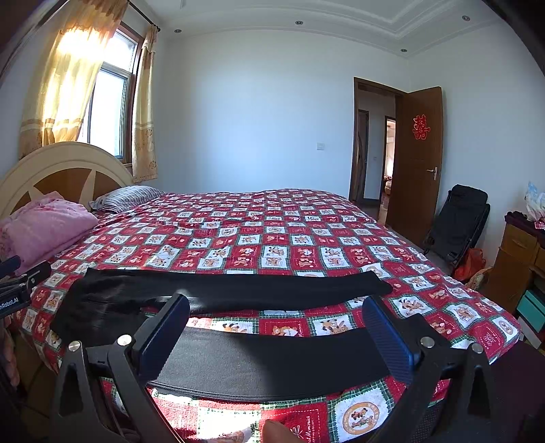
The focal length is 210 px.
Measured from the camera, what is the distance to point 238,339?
339 mm

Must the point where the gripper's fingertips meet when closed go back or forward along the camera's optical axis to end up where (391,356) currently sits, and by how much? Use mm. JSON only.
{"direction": "back", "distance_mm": 60}

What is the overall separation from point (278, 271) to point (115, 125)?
218.4 cm

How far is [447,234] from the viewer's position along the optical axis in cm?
157.0

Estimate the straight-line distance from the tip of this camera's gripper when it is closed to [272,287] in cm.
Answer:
37.3

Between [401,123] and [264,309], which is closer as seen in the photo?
[264,309]

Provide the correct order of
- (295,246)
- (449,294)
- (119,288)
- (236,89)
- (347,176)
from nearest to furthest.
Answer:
(449,294)
(119,288)
(295,246)
(236,89)
(347,176)

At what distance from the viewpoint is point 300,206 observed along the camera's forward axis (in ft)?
4.063

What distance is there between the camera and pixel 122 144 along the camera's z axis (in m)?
1.559

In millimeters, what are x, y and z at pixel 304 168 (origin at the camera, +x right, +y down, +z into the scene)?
(372, -821, 2485)

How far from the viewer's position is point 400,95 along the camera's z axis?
2.111 meters

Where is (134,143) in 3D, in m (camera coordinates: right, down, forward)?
(-1.368, -0.890, 1.570)

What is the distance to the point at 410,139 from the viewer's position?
2177 mm

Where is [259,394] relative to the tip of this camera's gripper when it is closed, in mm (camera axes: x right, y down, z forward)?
(-23, 201, 115)

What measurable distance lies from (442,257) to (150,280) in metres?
2.287

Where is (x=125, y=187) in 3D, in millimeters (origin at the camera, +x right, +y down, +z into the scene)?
(-1190, -374, 1343)

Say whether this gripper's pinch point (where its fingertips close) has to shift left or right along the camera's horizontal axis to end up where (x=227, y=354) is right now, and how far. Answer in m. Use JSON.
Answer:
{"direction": "left", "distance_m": 0.080}

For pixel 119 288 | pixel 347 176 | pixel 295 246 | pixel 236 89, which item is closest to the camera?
pixel 119 288

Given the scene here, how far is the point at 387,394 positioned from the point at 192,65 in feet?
10.205

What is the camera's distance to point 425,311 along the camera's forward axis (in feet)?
1.106

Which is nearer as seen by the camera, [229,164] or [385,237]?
[385,237]

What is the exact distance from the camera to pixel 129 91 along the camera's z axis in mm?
1390

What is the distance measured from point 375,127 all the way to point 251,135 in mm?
3013

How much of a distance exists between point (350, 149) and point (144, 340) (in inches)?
110.42

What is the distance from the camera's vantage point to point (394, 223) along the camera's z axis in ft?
9.065

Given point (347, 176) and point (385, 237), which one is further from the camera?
point (347, 176)

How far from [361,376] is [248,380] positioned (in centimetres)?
17.4
